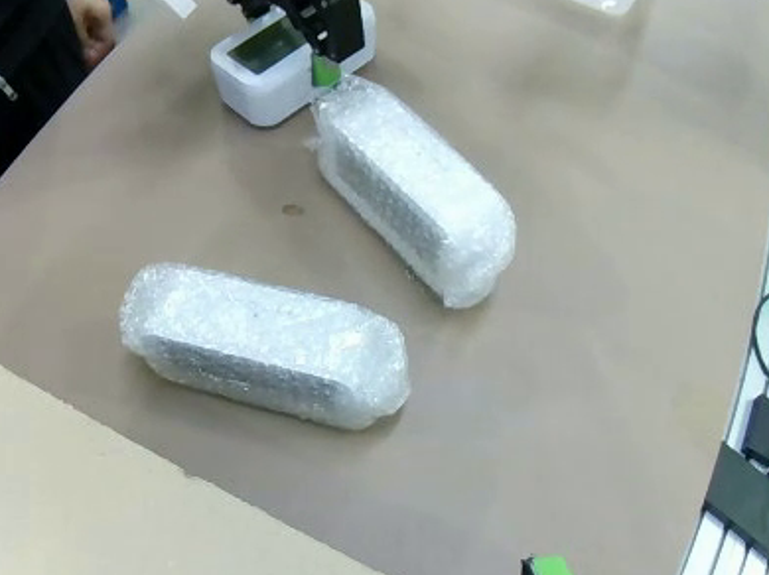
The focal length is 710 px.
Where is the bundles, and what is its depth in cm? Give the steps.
Location: (265, 345)
Endpoints: (121, 310), (408, 382)
Apparent size = √((408 - 121)² + (382 - 310)²) = 296 px
Actual size ≈ 17.7 cm
Distance from the camera = focal length × actual size / apparent size = 710 × 17.7 / 296 = 42.5 cm
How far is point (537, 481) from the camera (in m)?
0.441
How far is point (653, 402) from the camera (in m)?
0.453
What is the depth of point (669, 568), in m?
0.414
